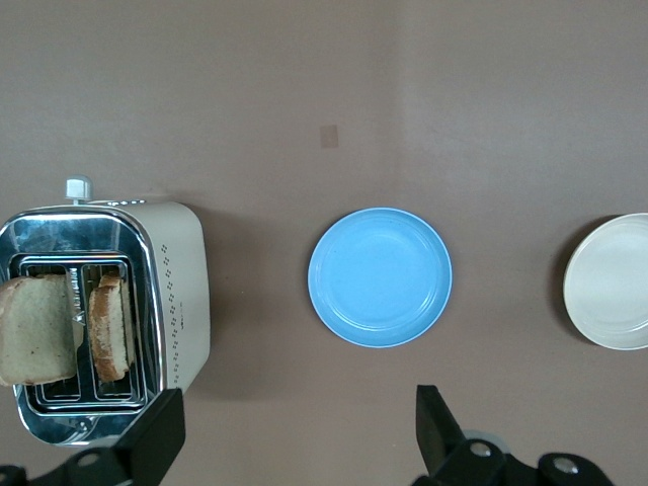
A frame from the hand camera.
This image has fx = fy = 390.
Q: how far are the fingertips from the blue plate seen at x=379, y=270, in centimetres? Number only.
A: 40.3
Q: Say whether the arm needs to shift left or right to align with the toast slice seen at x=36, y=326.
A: left
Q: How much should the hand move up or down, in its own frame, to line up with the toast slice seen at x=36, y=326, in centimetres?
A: down 2.8
